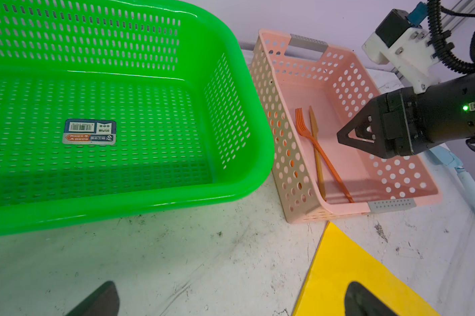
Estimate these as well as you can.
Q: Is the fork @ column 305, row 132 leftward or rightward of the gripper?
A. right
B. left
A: A
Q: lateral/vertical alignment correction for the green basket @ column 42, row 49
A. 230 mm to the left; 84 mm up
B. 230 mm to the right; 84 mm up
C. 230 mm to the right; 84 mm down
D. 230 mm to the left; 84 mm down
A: A
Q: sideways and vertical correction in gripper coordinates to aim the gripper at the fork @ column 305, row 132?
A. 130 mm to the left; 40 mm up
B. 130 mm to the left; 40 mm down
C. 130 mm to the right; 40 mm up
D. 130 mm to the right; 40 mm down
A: D
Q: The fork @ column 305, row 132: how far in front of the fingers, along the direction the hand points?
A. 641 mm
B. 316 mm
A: B
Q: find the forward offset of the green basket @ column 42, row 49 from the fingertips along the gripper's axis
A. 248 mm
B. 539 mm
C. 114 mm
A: A
